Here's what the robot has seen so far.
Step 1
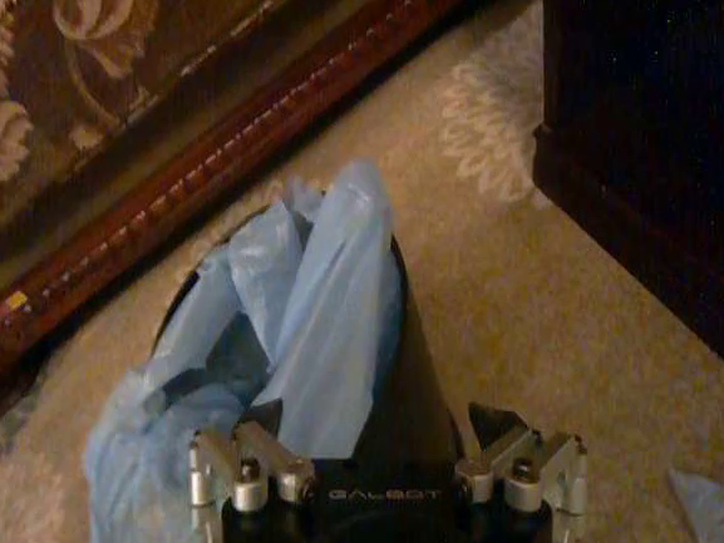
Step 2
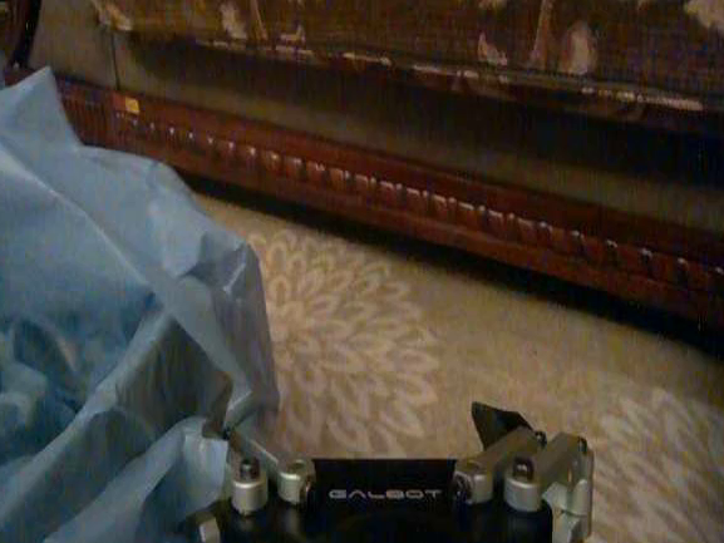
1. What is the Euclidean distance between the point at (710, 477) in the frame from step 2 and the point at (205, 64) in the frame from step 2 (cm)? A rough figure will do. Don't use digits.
seventy-nine centimetres
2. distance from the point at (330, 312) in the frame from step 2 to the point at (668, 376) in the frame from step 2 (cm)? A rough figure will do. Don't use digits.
forty-eight centimetres
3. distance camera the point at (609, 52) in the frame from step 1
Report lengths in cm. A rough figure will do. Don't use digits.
forty-eight centimetres
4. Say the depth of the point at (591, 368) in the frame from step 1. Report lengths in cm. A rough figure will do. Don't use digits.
forty-six centimetres
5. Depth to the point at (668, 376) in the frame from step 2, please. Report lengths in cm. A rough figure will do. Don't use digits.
fifty-seven centimetres
